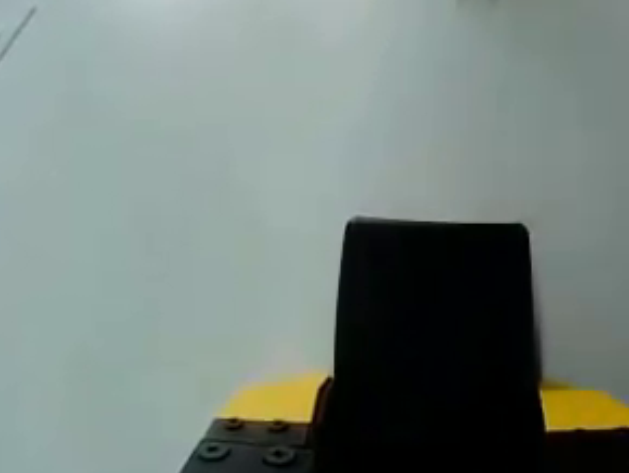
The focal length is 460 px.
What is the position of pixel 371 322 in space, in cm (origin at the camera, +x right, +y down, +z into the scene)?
(1.3, 2.1, 11.1)

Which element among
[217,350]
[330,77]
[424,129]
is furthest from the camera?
[330,77]

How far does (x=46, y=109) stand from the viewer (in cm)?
22.1

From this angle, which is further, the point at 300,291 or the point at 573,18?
the point at 573,18

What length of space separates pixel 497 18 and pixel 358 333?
0.544 feet

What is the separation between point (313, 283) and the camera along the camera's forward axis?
0.15 metres

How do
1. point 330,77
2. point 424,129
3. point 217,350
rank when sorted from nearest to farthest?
point 217,350
point 424,129
point 330,77

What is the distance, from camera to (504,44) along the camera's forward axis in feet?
0.59

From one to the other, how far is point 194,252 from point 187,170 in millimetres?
36

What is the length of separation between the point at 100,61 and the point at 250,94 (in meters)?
0.11

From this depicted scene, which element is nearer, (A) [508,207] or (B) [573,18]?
(A) [508,207]

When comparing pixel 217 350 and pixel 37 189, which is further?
pixel 37 189

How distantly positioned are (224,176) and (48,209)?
0.300 ft

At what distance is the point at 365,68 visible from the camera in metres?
0.19

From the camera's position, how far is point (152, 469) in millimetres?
133

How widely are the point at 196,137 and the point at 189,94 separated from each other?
0.03 m

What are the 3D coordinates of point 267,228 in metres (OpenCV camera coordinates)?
(-0.016, -0.002, 0.162)

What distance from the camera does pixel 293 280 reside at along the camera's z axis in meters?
0.15

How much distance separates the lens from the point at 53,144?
0.678 feet

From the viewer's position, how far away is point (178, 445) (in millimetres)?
135

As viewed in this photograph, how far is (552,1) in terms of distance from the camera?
0.615 ft

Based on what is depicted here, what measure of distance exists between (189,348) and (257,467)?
7.6 centimetres

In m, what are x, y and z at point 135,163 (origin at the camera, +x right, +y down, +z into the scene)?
(-0.079, -0.028, 0.188)
